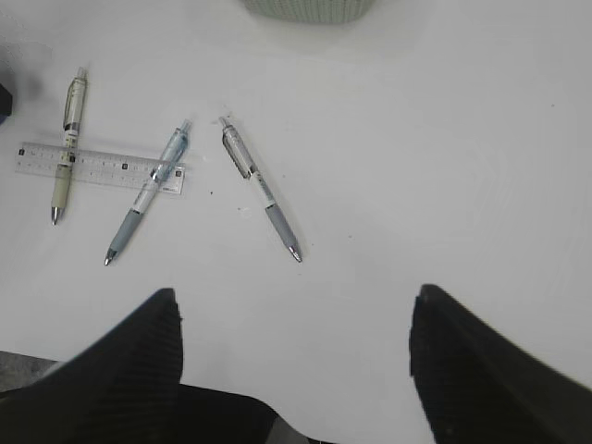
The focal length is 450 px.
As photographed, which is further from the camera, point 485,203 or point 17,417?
point 485,203

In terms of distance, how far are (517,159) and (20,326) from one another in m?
0.466

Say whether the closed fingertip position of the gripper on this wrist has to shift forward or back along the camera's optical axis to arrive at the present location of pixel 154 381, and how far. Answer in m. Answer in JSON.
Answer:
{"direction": "back", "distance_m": 0.022}

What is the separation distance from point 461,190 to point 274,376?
0.227m

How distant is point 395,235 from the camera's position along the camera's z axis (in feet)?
1.291

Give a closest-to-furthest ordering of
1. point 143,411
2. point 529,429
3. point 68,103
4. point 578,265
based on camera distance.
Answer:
point 529,429 < point 143,411 < point 578,265 < point 68,103

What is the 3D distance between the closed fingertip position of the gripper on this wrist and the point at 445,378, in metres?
0.042

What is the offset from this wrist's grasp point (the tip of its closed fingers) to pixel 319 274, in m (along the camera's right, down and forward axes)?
(0.020, 0.035, 0.276)

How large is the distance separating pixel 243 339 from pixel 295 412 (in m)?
0.075

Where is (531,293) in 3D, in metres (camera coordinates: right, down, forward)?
(0.192, 0.073, 0.377)

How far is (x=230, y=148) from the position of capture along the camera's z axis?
0.410 meters

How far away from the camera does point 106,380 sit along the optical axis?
77 mm

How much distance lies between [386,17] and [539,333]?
11.88 inches

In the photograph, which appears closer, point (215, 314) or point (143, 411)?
point (143, 411)

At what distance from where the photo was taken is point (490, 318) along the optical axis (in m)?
0.378

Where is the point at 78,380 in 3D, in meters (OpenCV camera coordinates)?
(-0.037, 0.030, 0.077)

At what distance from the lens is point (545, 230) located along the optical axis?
381mm

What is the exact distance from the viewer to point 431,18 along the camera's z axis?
0.410m

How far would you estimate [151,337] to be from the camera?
0.314 ft

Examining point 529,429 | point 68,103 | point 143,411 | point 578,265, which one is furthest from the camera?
point 68,103

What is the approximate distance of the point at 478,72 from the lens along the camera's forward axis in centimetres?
40.0

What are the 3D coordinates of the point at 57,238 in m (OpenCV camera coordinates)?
(-0.222, 0.031, 0.424)

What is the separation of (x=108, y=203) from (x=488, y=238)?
340 mm

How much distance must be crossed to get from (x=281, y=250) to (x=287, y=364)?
0.098 meters

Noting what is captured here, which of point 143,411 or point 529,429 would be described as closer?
point 529,429

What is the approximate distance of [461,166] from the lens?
15.50 inches

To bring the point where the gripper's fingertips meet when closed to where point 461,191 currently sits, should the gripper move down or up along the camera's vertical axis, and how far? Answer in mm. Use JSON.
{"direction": "up", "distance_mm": 37}
